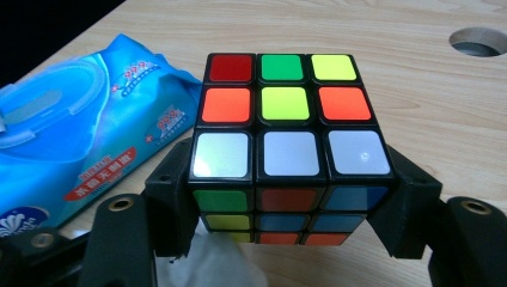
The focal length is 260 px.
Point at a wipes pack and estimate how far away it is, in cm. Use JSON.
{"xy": [77, 136], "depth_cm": 18.9}
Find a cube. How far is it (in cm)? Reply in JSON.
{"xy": [285, 144], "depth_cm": 7.6}
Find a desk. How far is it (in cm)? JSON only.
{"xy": [420, 108], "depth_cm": 21.8}
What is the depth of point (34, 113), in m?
0.20
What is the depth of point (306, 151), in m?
0.07
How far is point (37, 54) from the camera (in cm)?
55.7
